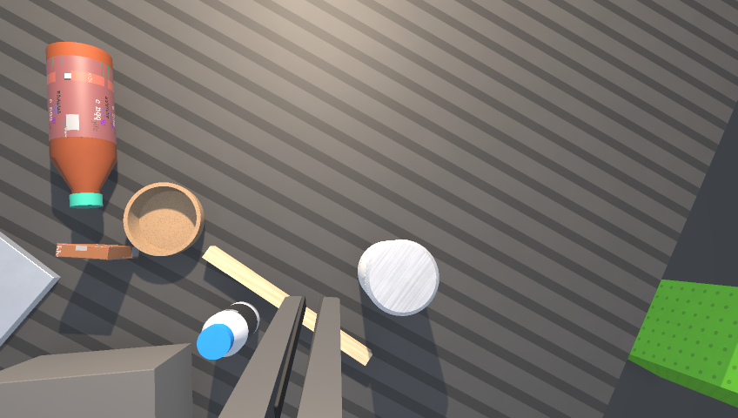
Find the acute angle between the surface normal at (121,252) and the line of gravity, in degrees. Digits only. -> 90
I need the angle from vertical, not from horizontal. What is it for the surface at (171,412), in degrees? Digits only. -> 0
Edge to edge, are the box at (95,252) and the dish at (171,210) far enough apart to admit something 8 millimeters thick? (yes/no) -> no
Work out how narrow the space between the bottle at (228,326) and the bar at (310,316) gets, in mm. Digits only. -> 18
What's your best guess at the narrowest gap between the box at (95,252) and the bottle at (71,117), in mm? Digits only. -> 40
